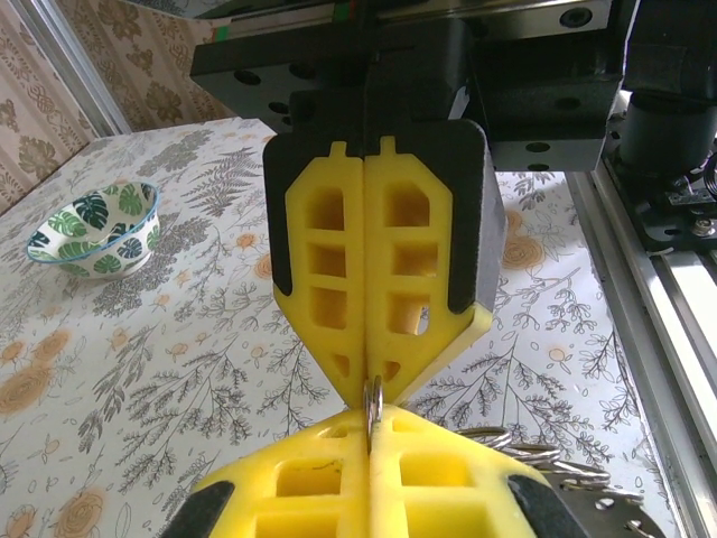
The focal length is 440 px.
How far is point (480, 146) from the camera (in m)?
0.085
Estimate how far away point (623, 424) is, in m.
0.228
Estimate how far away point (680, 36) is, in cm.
26.7
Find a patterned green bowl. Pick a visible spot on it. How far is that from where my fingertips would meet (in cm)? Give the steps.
Where the fingertips would meet: at (370, 429), depth ≈ 9.4 cm
Patterned green bowl: at (103, 219), depth ≈ 45.4 cm
Forward = object depth - fingertip depth = 45.4 - 9.4 = 36.0 cm
Right of the fingertips ≈ -27.3 cm
Down from the fingertips ≈ -8.7 cm
Total distance = √(forward² + right² + down²) = √(36.0² + (-27.3)² + (-8.7)²) = 46.0 cm
